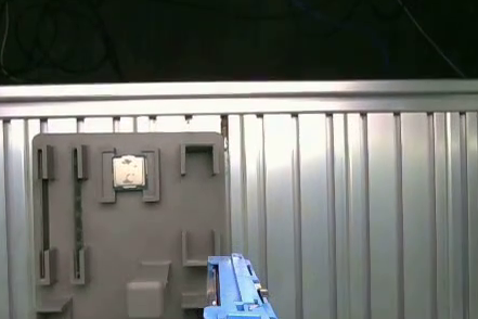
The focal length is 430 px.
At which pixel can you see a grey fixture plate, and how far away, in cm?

(130, 253), 47 centimeters

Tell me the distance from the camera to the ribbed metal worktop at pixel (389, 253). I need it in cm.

About 49 centimeters.

